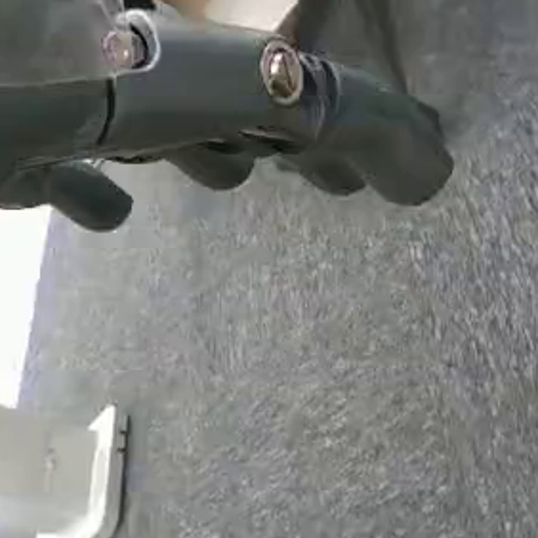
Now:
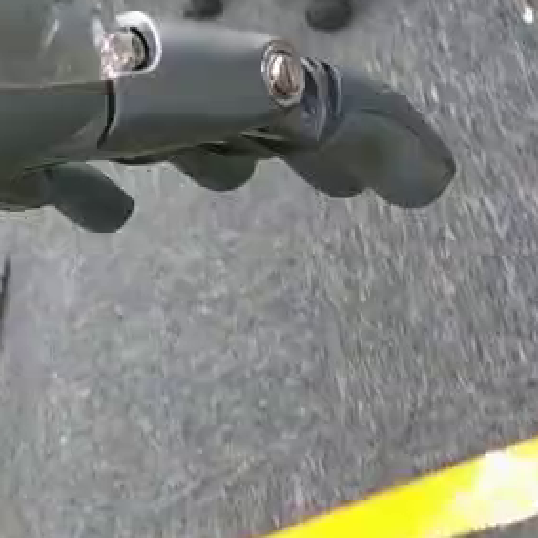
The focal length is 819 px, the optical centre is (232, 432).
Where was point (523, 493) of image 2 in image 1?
out of view
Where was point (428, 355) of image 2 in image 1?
out of view
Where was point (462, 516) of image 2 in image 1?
out of view
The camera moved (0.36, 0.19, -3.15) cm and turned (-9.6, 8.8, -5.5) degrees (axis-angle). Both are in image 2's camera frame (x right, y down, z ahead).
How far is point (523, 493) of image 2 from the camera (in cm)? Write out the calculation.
Match in image 1: out of view, so can't triangulate
Depth by eye: about 65.7 cm
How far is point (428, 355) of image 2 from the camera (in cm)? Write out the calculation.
Match in image 1: out of view, so can't triangulate
Depth by eye: about 76.6 cm
